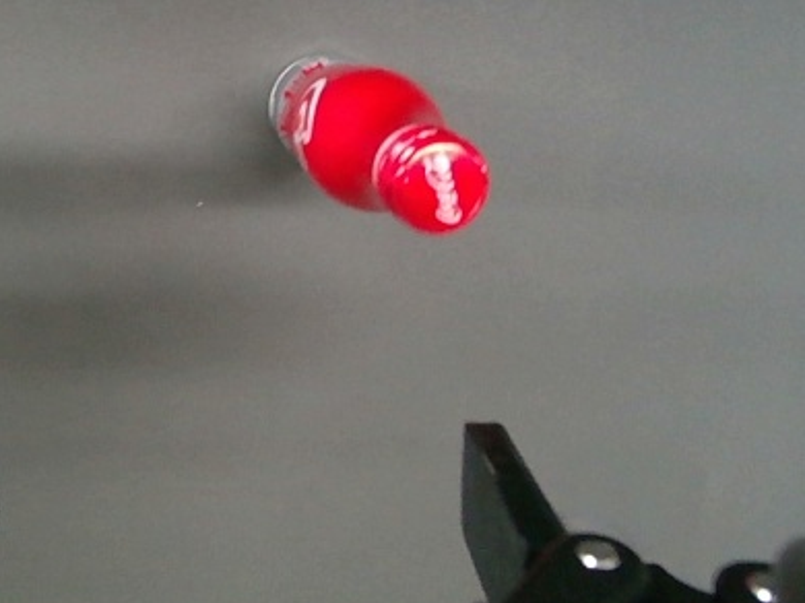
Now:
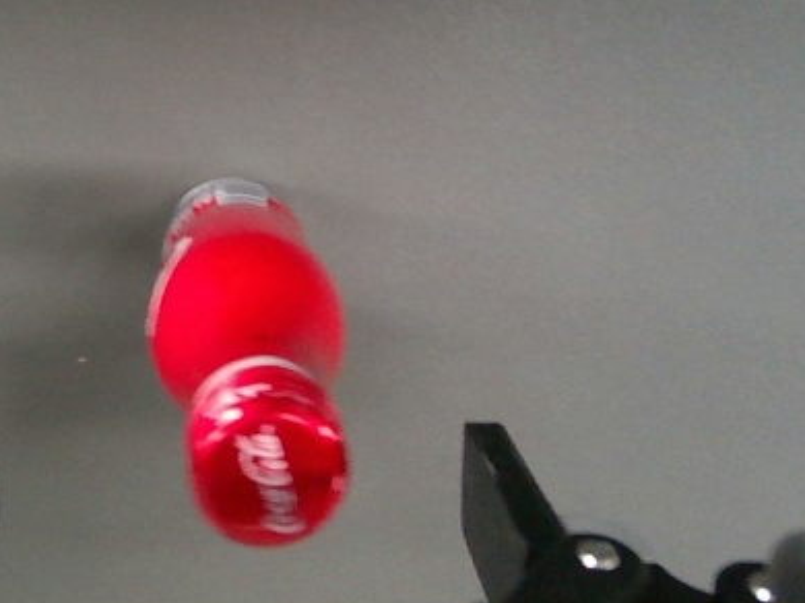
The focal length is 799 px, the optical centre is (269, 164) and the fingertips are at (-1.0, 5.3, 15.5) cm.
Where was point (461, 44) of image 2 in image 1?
out of view
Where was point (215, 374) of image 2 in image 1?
[384, 141]
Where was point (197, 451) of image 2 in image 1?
[388, 179]
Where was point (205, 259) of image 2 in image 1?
[341, 87]
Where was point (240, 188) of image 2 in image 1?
[334, 58]
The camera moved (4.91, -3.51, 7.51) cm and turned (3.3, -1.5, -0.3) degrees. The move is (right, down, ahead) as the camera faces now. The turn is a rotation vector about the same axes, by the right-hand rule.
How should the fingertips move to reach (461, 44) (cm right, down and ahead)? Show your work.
Same point in image 1: out of view, so can't triangulate
Depth ≈ 31.1 cm
Right of the camera = (x − centre x) × depth / focal length = (461 − 269) × 31.1 / 799 = 7.5 cm
Down from the camera = (y − centre y) × depth / focal length = (44 − 164) × 31.1 / 799 = -4.7 cm
From the fingertips = (right, down, depth) − fingertips = (7.5, -4.7, 31.1) − (-1.0, 5.3, 15.5) = (8.5, -10.0, 15.6) cm
Is that point where the fingertips would close? no
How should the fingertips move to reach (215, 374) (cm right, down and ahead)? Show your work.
Same point in image 1: (384, 141)
Lens distortion: small
Corrected for the turn = (384, 141) rotated by (-3.3, 1.5, 0.3) degrees = (405, 188)
Parallax in x = 405 − 215 = 190 px
Pixels from centre = 405 − 269 = 136 px
Depth = (focal length × move right − pixels from centre × move ahead) / parallax = (799 × 4.91 − 136 × 7.51) / 190 = (3923.09 − 1021.36) / 190 = 2901.73 / 190 = 15.3 cm
Right of the camera = (x − centre x) × depth / focal length = (215 − 269) × 15.3 / 799 = -1.0 cm
Down from the camera = (y − centre y) × depth / focal length = (374 − 164) × 15.3 / 799 = 4.0 cm
From the fingertips = (right, down, depth) − fingertips = (-1.0, 4.0, 15.3) − (-1.0, 5.3, 15.5) = (0.0, -1.3, -0.2) cm
Is that point where the fingertips would close? maybe
